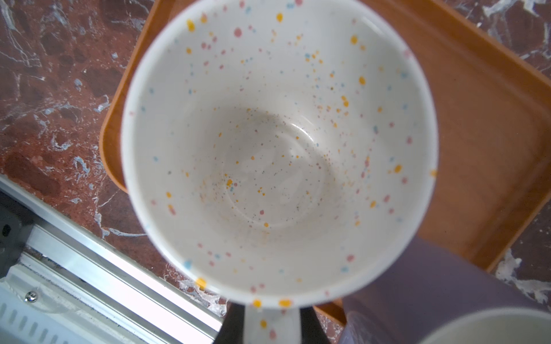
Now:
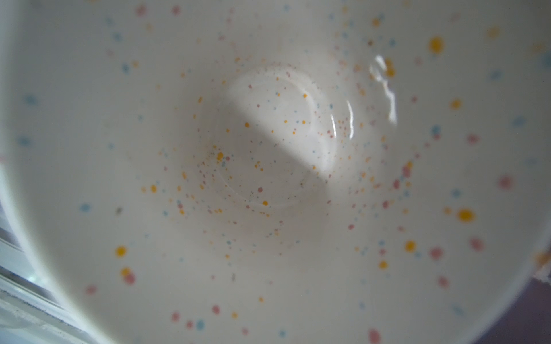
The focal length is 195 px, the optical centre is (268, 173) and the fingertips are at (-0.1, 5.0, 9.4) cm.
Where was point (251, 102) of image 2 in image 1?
[256, 141]
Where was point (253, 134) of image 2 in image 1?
[257, 165]
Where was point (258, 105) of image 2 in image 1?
[262, 144]
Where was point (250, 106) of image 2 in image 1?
[256, 144]
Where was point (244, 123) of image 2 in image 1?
[250, 157]
